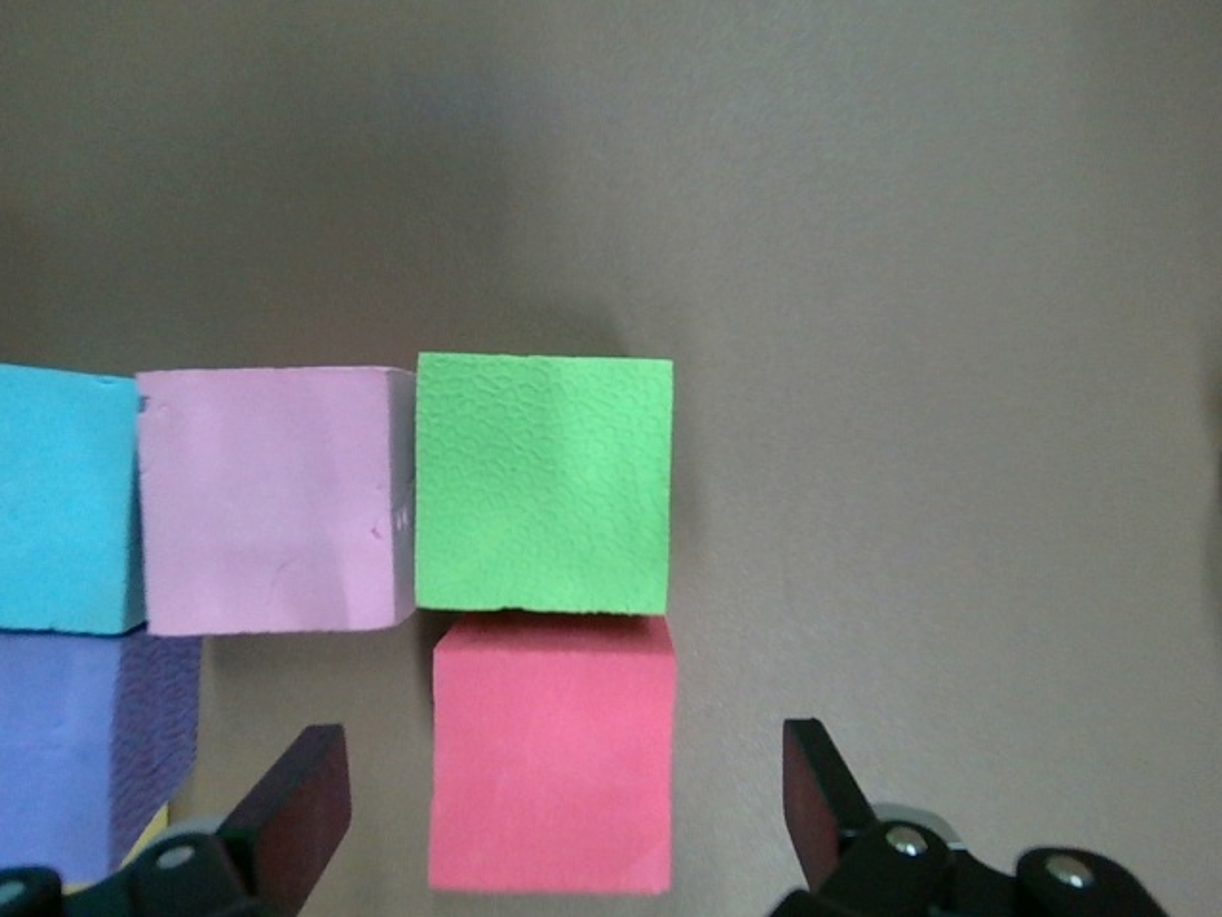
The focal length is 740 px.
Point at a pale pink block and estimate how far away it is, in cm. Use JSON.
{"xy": [277, 472], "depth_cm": 17.4}
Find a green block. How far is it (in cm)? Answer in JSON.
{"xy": [541, 449], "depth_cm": 17.7}
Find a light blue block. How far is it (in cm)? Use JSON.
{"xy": [69, 514], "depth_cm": 17.2}
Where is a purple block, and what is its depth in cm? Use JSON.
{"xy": [100, 711], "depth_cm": 17.5}
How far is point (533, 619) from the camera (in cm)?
19.6
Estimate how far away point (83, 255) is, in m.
0.231
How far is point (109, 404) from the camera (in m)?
0.172
